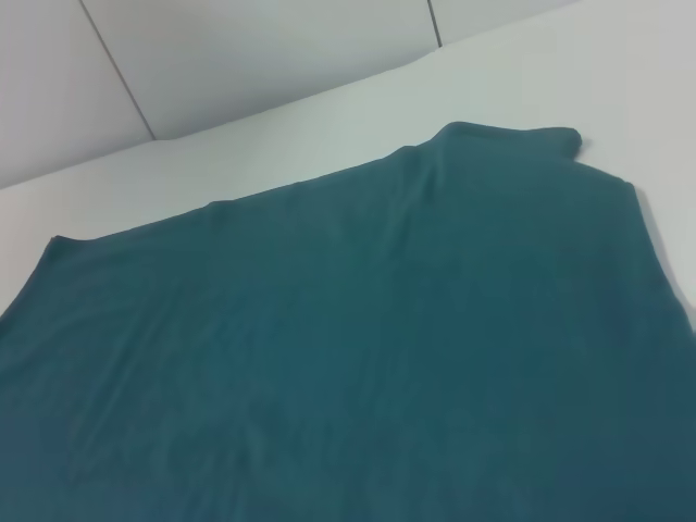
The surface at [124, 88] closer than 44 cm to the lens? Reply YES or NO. NO
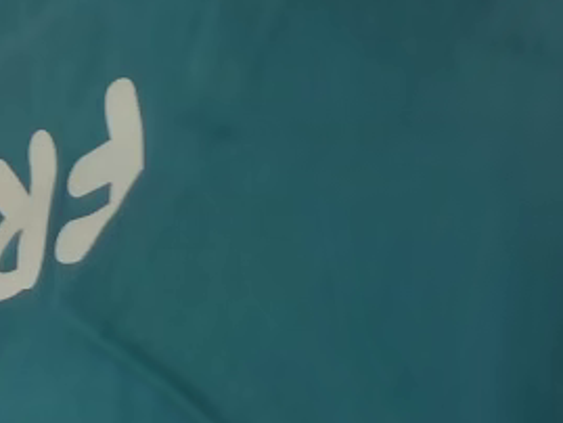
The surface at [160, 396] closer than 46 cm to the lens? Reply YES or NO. YES
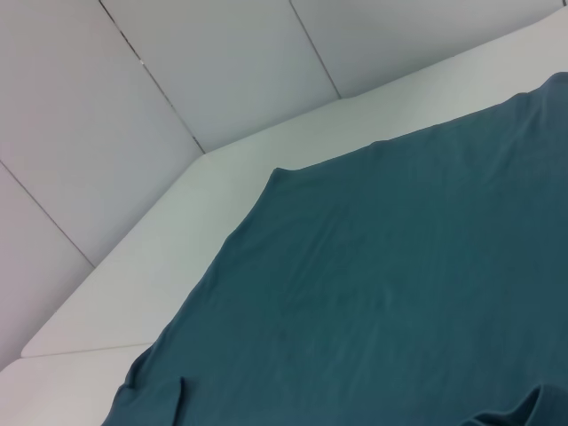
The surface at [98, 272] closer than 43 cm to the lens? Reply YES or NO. NO
